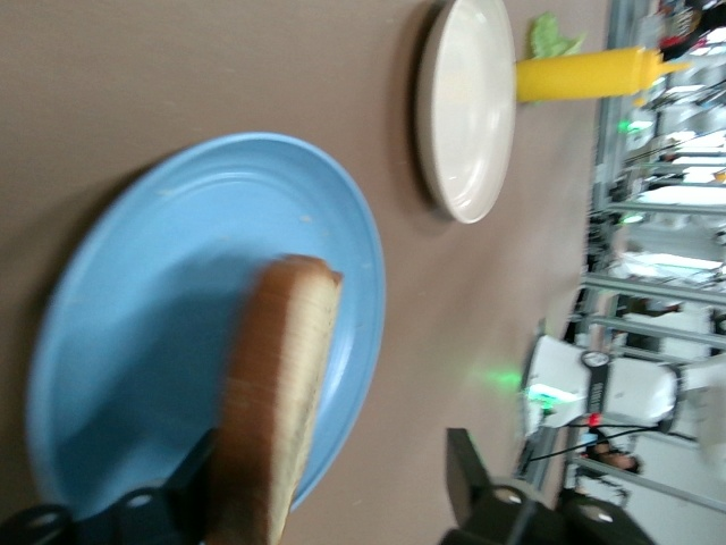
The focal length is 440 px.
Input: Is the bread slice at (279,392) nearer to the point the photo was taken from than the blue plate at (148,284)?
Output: Yes
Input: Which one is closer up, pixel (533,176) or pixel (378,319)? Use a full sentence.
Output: Out of pixel (533,176) and pixel (378,319), closest to the camera is pixel (378,319).
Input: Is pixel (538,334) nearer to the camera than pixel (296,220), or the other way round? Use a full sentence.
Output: Pixel (296,220) and pixel (538,334) differ in depth, and the closer of them is pixel (296,220).
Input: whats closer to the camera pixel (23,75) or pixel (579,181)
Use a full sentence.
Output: When pixel (23,75) and pixel (579,181) are compared by distance to the camera, the closer is pixel (23,75).
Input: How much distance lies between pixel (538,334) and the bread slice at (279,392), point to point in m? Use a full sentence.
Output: The distance separating pixel (538,334) and the bread slice at (279,392) is roughly 0.928 m.
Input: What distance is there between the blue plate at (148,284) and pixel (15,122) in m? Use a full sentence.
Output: The vector from the blue plate at (148,284) to pixel (15,122) has a length of 0.067 m.
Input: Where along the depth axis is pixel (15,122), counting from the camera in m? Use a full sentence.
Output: The depth of pixel (15,122) is 0.137 m.
